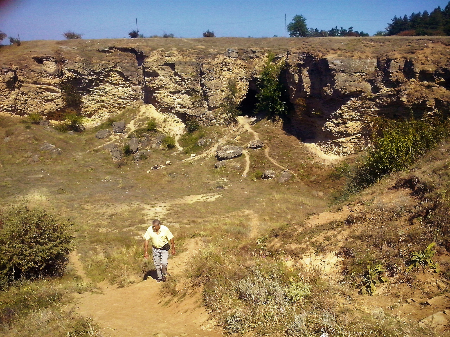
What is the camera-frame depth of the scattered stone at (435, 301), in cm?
484.0
